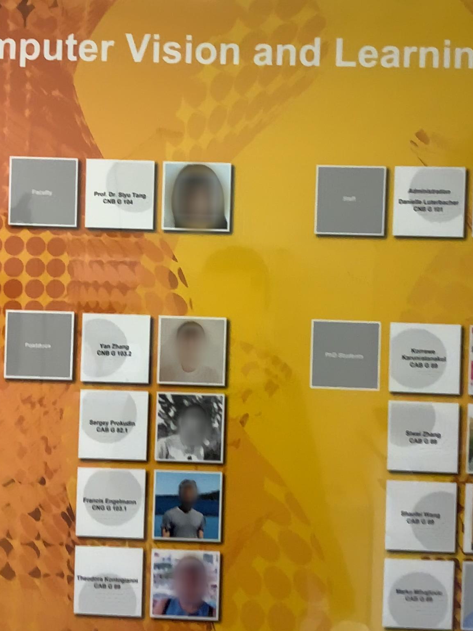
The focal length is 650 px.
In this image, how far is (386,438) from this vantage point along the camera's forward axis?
2.37 ft

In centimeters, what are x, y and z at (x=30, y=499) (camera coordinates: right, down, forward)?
(-23, 20, 74)

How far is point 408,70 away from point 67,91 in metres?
0.37

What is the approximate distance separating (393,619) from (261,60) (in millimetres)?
627

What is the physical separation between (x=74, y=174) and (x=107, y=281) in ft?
0.41

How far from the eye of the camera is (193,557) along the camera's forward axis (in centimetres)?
73

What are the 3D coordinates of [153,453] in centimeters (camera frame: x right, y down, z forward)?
(-9, 15, 73)

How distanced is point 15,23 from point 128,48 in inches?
5.2

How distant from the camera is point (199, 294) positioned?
0.72 meters

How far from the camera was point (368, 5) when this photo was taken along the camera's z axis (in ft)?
2.28

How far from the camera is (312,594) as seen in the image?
0.73m

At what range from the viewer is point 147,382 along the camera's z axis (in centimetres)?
73

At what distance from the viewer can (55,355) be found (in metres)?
0.73

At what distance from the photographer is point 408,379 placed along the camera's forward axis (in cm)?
72

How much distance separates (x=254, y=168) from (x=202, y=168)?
0.19ft

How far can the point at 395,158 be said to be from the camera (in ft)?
2.31

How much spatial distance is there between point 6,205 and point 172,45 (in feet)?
0.83

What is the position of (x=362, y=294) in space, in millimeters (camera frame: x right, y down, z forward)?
(137, -24, 713)
